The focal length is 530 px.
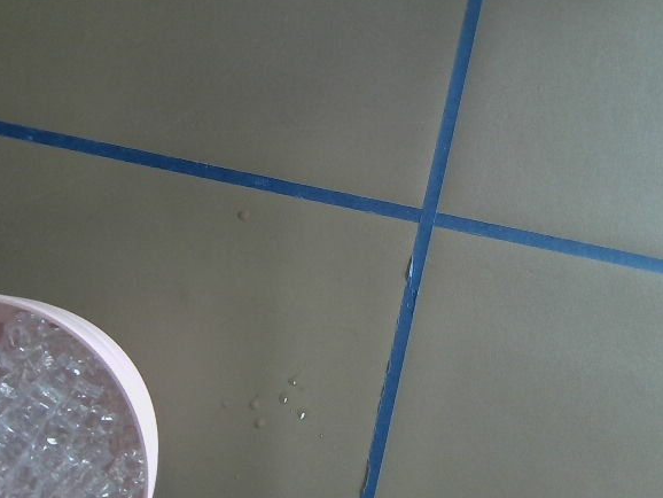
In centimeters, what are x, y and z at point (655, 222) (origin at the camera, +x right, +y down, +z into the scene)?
(23.2, -1.9, 38.2)

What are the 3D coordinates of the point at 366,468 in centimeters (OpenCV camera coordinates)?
(2.5, 15.9, 38.8)

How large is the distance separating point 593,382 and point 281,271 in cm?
23.9

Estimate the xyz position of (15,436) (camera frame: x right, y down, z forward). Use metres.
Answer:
(-0.198, 0.117, 0.331)

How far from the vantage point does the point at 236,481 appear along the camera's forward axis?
1.271 ft

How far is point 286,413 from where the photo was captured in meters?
0.385

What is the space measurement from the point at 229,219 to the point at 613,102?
0.286m

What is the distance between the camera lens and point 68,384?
13.36 inches

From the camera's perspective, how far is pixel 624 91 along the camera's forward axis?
377 millimetres

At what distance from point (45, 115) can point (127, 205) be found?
88 mm

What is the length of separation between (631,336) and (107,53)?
42.7 centimetres

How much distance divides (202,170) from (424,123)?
0.162 metres

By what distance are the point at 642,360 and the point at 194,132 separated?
14.26 inches

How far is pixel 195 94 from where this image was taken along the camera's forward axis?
375 mm

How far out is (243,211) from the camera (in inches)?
14.92

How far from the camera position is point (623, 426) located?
0.388 meters

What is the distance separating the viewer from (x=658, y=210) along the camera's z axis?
38.2 cm

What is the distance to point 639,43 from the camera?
0.376m
